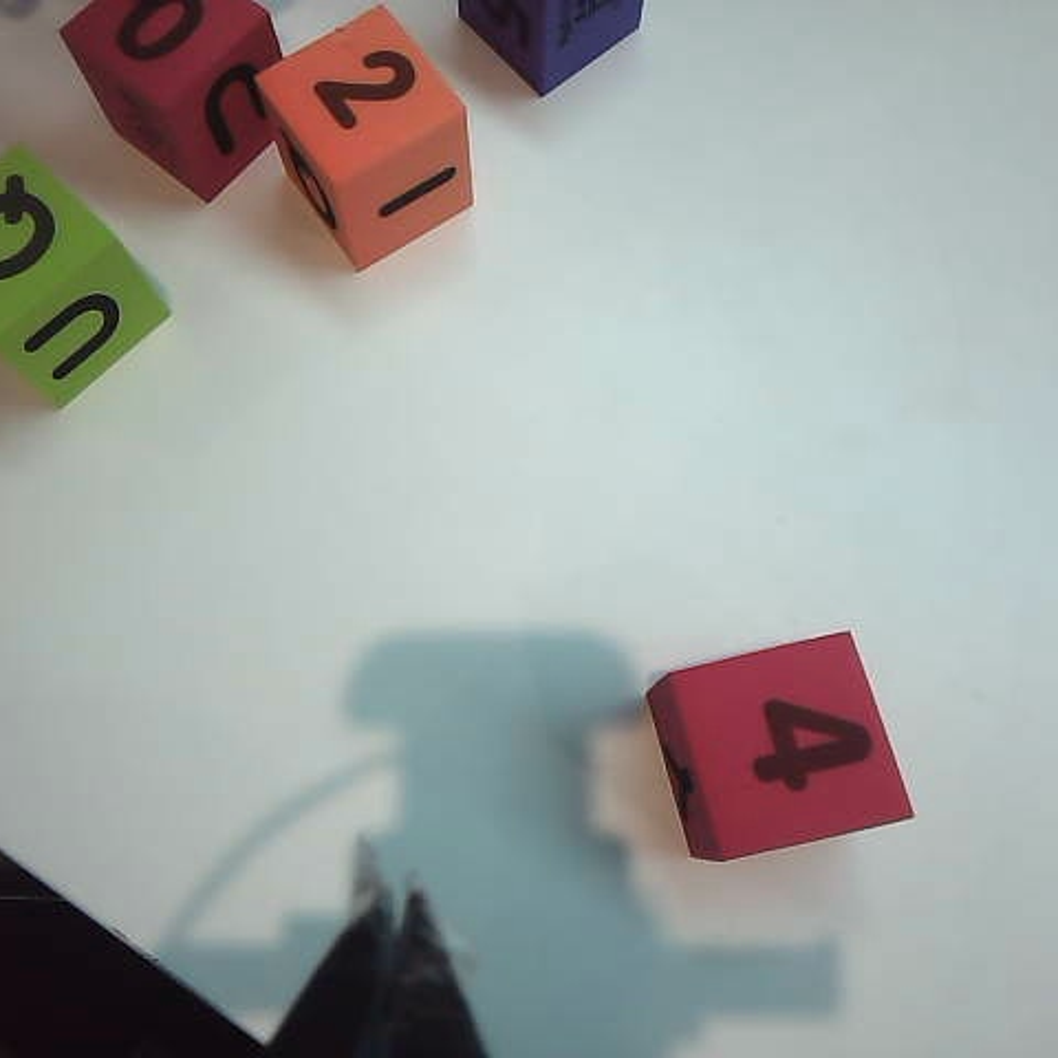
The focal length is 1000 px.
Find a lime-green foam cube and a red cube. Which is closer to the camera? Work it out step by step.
Lime-green foam cube: pixel (31, 270), depth: about 30.8 cm
Red cube: pixel (776, 754), depth: about 26.2 cm
Compare the depths: 26.2 < 30.8
Answer: red cube
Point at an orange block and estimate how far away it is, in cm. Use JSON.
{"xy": [366, 115], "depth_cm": 31.9}
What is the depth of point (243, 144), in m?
0.365
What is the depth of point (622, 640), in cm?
32.1
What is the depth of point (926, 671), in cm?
31.6
